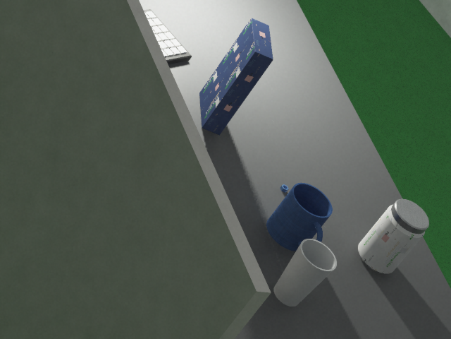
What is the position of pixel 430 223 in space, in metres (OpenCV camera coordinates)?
(0.572, 0.151, 4.795)

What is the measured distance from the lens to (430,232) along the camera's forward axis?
187.61 inches

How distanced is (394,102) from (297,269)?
243.4 centimetres

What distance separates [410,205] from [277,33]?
0.602m

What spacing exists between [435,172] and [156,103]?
3.032 metres

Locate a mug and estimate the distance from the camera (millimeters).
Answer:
[299,216], 2921 millimeters

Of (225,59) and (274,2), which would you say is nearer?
(225,59)

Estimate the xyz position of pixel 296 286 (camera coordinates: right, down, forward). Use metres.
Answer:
(0.116, 0.191, 2.818)

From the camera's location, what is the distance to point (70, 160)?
7.228 feet

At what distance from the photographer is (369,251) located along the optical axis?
3036mm

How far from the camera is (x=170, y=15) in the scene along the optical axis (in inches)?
130.24

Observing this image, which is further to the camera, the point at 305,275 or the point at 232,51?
the point at 232,51

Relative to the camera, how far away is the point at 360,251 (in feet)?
10.020

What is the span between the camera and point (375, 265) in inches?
119.65

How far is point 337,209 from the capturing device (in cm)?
313.1

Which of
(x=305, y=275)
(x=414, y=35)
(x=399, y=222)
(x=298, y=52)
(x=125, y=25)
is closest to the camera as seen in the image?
(x=125, y=25)

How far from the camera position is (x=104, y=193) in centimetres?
212.6

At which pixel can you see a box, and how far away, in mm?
(235, 76), 3027 mm

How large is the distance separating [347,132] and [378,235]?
0.373 meters
